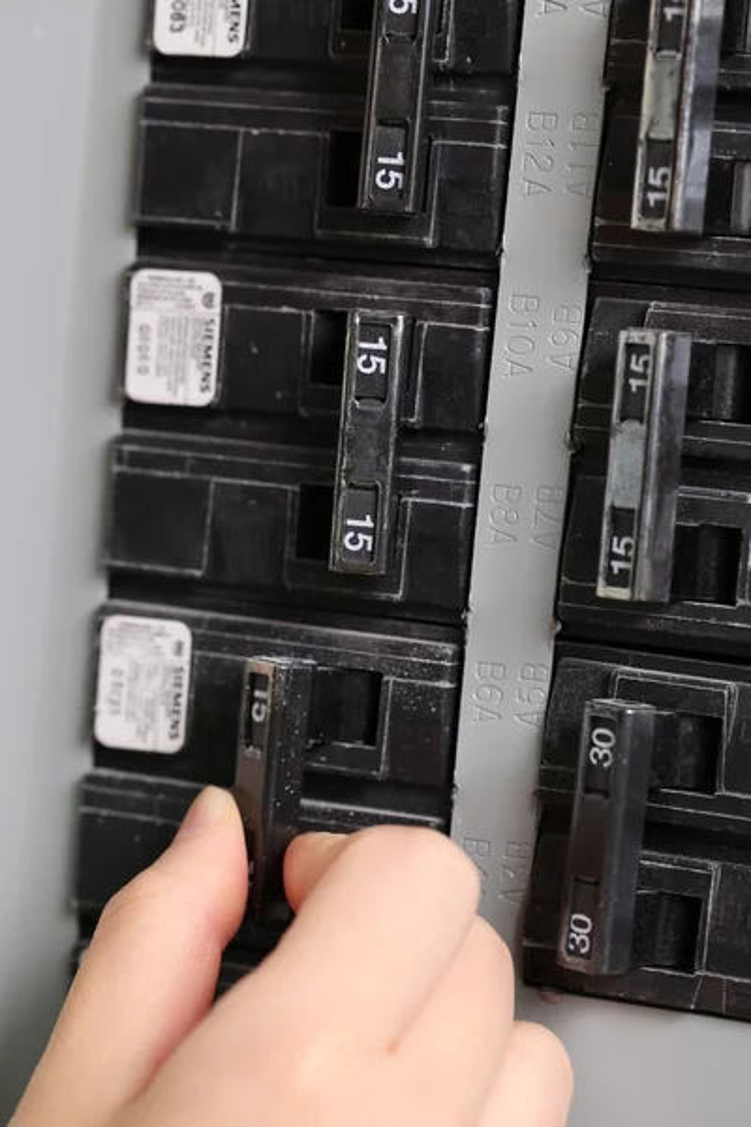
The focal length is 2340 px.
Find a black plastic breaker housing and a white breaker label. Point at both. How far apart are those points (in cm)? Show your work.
Black plastic breaker housing: at (316, 171), depth ≈ 33.8 cm
White breaker label: at (143, 684), depth ≈ 34.8 cm
Difference in the image plane ≈ 7.9 cm
Depth difference = 34.8 - 33.8 = 1.0 cm
Straight-line distance = √(difference in the image plane² + depth difference²) = √(7.9² + 1.0²) = 8.0 cm
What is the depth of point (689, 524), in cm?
32.8
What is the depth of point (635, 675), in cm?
33.3
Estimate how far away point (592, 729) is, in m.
0.324
